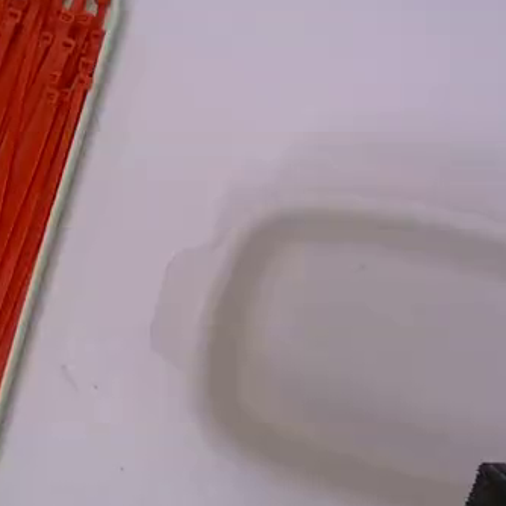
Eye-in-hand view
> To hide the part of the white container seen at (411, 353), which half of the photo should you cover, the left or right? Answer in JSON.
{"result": "right"}
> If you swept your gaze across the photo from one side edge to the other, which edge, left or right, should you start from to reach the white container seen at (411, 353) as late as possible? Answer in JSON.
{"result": "left"}
